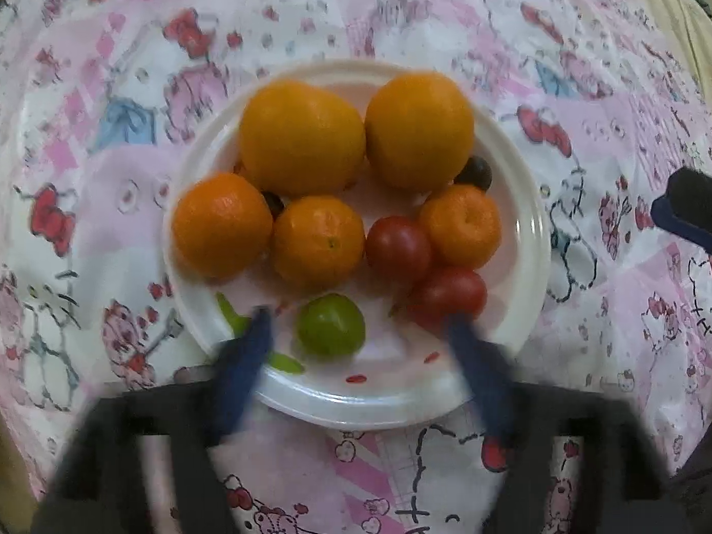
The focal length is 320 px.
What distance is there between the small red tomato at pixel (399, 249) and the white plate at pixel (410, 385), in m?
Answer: It's about 0.062 metres.
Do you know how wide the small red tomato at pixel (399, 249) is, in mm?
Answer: It measures about 30 millimetres.
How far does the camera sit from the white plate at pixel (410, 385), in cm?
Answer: Around 12.9 centimetres.
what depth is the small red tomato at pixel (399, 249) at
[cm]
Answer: Close to 13.6 centimetres.
